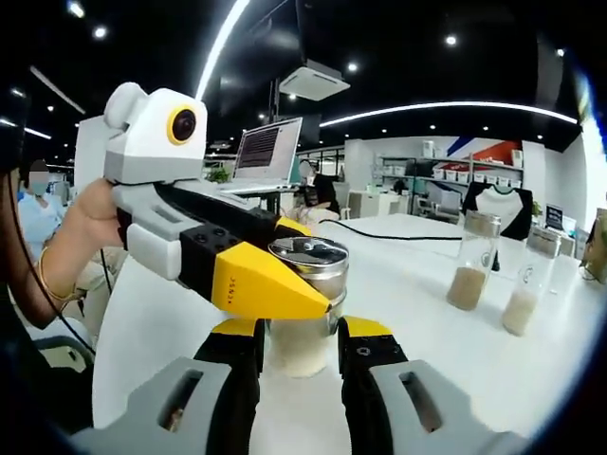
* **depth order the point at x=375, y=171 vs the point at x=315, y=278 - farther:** the point at x=375, y=171
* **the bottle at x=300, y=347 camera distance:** 0.10 m
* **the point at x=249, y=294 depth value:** 0.07 m
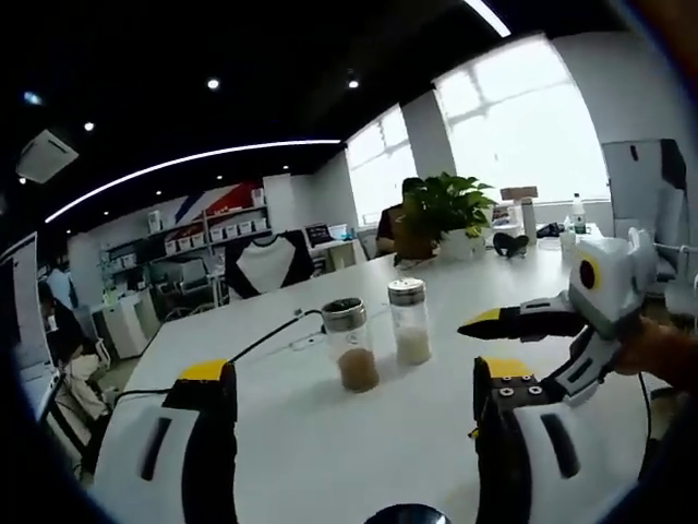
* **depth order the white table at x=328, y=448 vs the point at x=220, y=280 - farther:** the point at x=220, y=280
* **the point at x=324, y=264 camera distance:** 4.12 m
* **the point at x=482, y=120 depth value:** 1.91 m
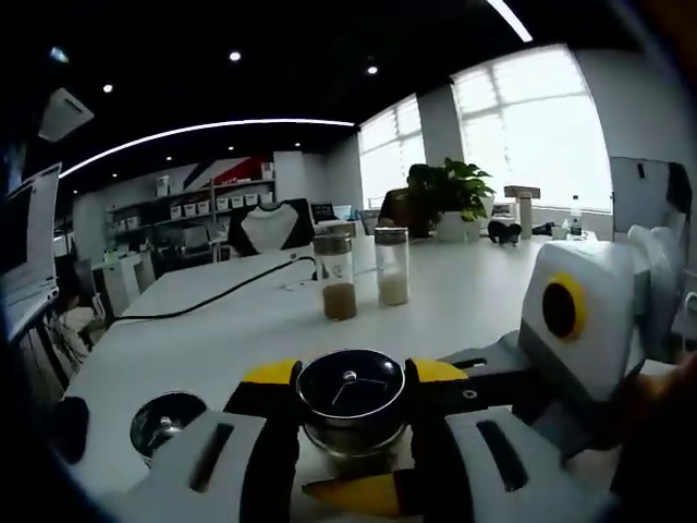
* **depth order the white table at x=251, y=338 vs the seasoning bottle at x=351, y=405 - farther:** the white table
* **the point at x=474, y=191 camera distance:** 0.83 m
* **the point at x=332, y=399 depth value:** 0.08 m
